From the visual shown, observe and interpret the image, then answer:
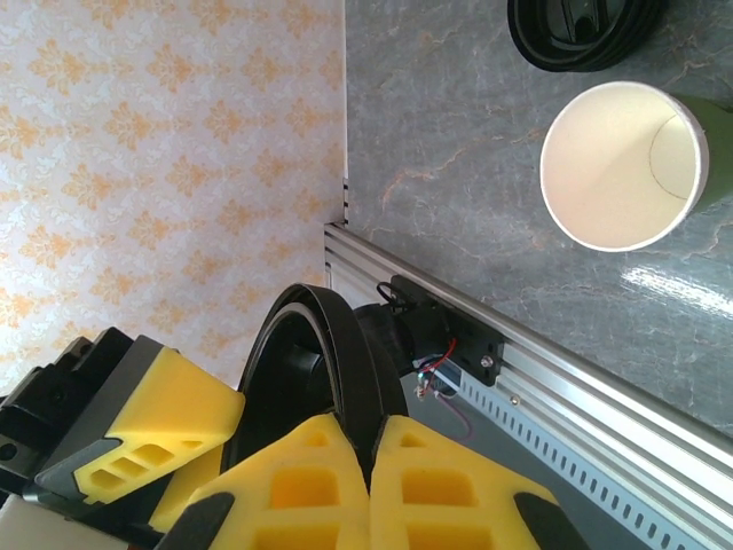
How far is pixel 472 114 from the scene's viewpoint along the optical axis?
453 mm

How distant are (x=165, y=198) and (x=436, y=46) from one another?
1.381ft

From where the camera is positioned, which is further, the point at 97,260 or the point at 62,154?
the point at 97,260

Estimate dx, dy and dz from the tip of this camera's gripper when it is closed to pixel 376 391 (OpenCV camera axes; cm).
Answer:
(0.1, -1.0, -0.1)

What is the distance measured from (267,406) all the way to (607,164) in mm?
260

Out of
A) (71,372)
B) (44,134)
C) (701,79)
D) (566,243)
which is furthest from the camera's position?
(44,134)

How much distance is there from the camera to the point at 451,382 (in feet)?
1.921

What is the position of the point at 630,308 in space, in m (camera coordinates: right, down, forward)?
(0.209, 0.030, 0.359)

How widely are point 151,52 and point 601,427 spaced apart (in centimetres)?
66.7

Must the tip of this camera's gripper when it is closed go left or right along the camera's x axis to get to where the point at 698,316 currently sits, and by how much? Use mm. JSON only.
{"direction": "right", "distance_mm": 234}

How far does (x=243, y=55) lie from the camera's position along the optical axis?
626 millimetres

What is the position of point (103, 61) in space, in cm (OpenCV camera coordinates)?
(-32.7, -25.7, 54.2)

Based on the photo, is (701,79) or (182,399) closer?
(182,399)

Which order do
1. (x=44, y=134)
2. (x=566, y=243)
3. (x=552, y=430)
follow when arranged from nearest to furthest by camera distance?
(x=566, y=243) < (x=552, y=430) < (x=44, y=134)

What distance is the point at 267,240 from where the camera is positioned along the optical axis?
747 mm

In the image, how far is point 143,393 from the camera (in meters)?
0.145

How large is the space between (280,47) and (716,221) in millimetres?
586

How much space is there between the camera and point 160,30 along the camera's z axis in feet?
1.849

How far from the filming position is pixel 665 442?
35.6 centimetres

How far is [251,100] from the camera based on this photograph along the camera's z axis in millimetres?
654

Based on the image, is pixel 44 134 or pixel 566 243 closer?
pixel 566 243

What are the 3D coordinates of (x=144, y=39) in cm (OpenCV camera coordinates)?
(-28.5, -29.1, 55.8)

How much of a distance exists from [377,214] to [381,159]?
81 mm

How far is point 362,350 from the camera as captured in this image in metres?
0.102

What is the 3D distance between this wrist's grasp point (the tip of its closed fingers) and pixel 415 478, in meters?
0.024

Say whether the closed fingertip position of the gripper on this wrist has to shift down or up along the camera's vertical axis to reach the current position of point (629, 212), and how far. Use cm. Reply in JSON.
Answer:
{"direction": "up", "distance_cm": 7.2}

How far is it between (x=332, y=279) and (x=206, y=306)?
0.221 metres
